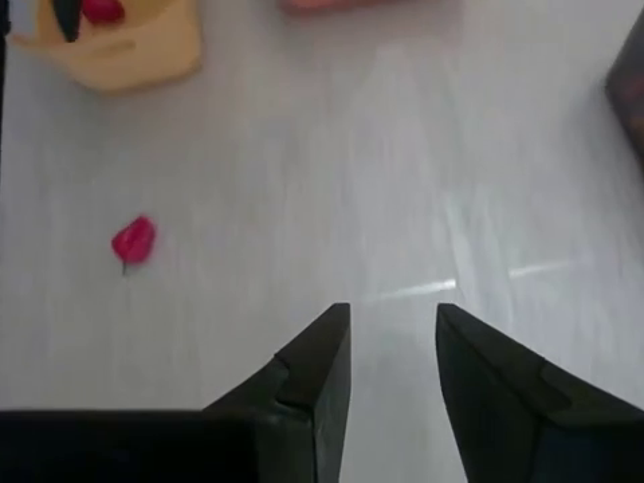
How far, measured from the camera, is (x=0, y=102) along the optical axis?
44.1 centimetres

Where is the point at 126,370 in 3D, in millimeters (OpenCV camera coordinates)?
(-155, 103, 357)

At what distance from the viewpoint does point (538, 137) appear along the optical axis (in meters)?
0.347

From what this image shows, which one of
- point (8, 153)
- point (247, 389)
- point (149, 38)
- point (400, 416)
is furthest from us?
point (8, 153)

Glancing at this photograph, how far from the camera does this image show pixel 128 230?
1.189 ft

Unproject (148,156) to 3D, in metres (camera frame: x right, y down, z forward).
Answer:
(-0.155, -0.076, 0.401)

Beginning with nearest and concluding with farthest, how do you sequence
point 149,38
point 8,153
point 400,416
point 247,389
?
point 247,389
point 400,416
point 149,38
point 8,153

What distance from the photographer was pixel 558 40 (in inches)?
14.35

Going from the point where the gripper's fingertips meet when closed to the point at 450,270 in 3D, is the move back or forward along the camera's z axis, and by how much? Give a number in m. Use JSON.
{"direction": "forward", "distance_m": 0.226}

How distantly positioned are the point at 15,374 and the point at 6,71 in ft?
0.961

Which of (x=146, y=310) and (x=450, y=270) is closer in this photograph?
(x=450, y=270)

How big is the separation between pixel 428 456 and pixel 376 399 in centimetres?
5.4

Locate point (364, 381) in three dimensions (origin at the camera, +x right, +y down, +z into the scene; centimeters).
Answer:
(3.2, 10.6, 32.5)

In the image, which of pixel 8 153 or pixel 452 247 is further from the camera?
pixel 8 153

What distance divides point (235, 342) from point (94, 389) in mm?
119

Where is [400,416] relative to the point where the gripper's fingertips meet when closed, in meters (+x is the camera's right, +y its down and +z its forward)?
(0.039, 0.110, 0.207)

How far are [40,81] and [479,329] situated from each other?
497 millimetres

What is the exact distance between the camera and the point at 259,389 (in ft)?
0.208

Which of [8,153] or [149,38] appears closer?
[149,38]

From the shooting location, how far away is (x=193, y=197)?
1.260ft

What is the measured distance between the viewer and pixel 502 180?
0.344m

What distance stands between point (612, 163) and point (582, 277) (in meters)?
0.099

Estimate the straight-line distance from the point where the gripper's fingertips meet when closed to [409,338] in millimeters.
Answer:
231

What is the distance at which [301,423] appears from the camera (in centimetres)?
5.2

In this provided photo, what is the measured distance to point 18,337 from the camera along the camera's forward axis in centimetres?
37.8

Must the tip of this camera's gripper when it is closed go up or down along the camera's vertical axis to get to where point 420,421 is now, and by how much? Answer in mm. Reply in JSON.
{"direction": "down", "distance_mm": 113}

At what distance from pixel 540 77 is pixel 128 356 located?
415 mm
